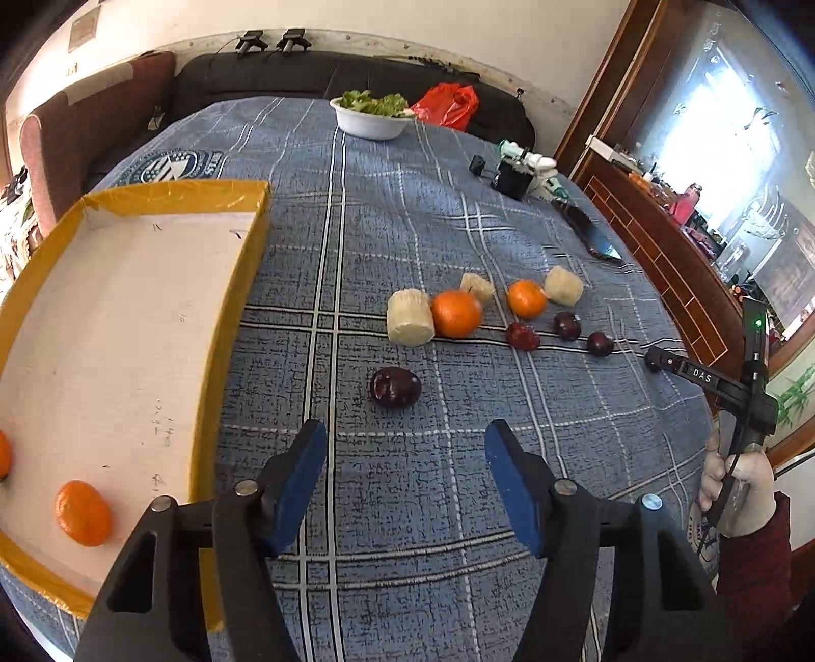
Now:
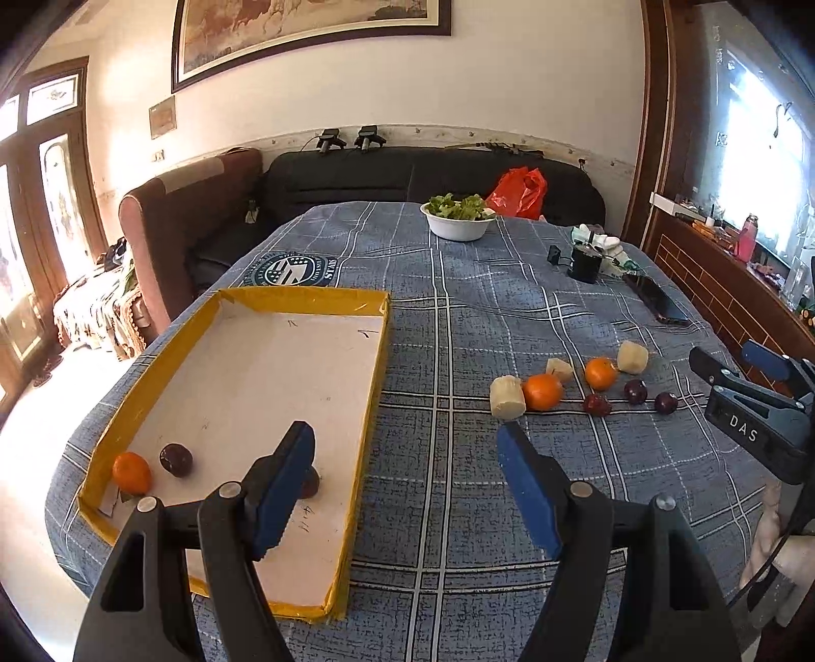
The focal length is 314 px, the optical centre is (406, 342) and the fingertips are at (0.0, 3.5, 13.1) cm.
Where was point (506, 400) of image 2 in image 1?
[408, 321]
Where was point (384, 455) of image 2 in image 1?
[247, 395]
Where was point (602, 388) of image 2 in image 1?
[529, 317]
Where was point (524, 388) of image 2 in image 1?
[432, 307]
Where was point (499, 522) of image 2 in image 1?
[401, 489]
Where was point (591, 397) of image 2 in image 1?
[516, 327]
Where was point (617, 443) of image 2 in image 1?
[546, 386]
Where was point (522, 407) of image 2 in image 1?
[429, 331]
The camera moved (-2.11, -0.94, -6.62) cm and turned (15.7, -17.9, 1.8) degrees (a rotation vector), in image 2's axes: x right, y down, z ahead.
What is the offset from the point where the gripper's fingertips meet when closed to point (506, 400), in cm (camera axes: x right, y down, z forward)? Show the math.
In image 1: (408, 321)
Lens distortion: small
With the camera's turn undone = (408, 321) rotated by (-15.7, 17.9, -1.8) degrees = (512, 408)
Disparity in y = 408 − 400 = 8 px, too small to triangulate
Estimated depth ≈ 25.0 cm
Right of the camera ≈ 8.4 cm
Down from the camera ≈ 4.8 cm
From the fingertips = (right, down, depth) − fingertips = (8.4, 4.8, 25.0) − (0.0, 3.5, 13.1) = (8.4, 1.3, 11.9) cm
Between the fingers? no
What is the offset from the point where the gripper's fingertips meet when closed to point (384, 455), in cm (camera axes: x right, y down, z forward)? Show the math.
In image 1: (247, 395)
Lens distortion: too large to triangulate
Estimated depth ≈ 23.6 cm
Right of the camera ≈ -1.7 cm
Down from the camera ≈ 8.9 cm
From the fingertips = (right, down, depth) − fingertips = (-1.7, 8.9, 23.6) − (0.0, 3.5, 13.1) = (-1.7, 5.4, 10.5) cm
Between the fingers? no
